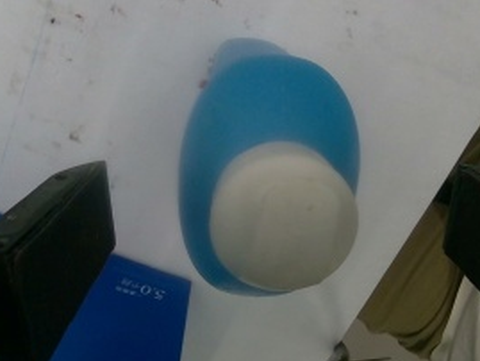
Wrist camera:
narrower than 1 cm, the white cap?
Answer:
Nope.
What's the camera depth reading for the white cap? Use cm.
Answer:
7.5 cm.
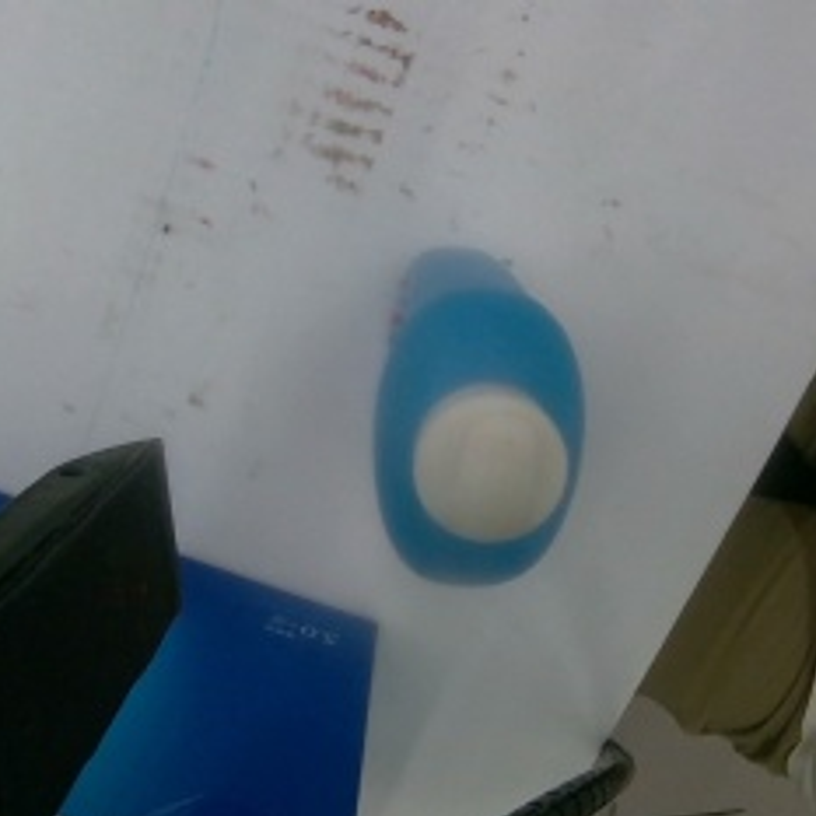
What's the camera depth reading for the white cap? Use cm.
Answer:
15.2 cm.
